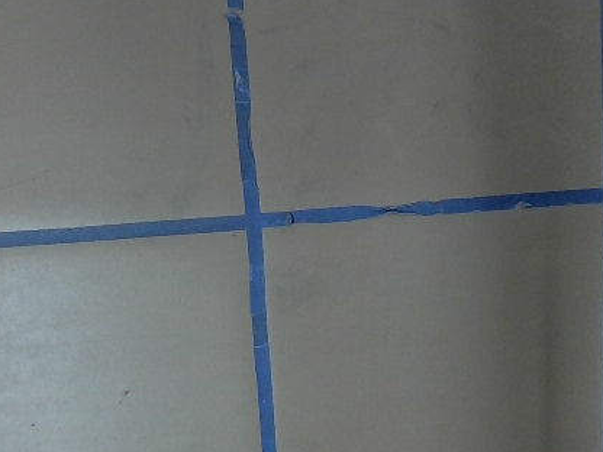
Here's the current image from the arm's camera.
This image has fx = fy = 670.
(1) Estimate the true distance between point <36, 415> and point <205, 136>.
Solution: The actual distance between point <36, 415> and point <205, 136> is close to 8.7 inches.
(2) Estimate how far from the lens point <205, 136> is.
Solution: The camera sees point <205, 136> at a depth of 17.1 inches.
(3) What's the distance from my viewpoint to point <571, 380>?
Solution: The estimated depth of point <571, 380> from the camera is 18.4 inches.
(4) Work out how far point <387, 294> is from the camera's viewpoint.
Solution: From the lens, point <387, 294> is about 17.8 inches away.
(5) So how far away from us is point <36, 415> in this picture?
Solution: The depth of point <36, 415> is 17.4 inches.
